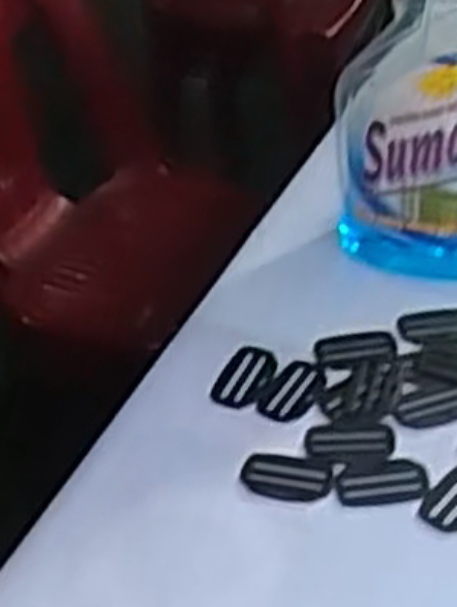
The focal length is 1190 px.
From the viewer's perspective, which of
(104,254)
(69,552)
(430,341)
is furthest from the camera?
(104,254)

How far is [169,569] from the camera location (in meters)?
0.565

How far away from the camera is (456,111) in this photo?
649 millimetres

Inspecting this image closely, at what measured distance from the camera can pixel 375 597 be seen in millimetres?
543

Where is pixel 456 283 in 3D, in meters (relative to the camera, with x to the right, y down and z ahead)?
(0.137, -0.012, 0.709)

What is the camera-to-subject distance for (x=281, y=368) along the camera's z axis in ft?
2.186

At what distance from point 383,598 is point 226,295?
0.226 m

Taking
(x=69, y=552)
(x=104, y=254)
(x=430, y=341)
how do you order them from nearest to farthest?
(x=69, y=552), (x=430, y=341), (x=104, y=254)

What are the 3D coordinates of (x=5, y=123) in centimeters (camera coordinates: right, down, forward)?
(-26.7, -21.5, 143.9)

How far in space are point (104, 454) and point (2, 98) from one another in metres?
0.900

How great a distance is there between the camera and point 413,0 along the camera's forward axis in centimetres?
66.3

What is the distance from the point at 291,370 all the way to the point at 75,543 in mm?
157

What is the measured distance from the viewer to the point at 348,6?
1.761 metres

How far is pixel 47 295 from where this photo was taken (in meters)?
1.405

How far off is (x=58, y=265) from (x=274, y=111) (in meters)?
0.636

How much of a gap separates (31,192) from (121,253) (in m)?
0.140

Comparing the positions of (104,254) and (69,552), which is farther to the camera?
(104,254)

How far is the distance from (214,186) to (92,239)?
0.535ft

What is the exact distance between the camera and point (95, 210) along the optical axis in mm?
1480

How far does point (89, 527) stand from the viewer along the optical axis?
1.917 ft

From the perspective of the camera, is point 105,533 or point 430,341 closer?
point 105,533

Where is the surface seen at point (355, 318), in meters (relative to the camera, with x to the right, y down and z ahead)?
(0.074, 0.009, 0.687)
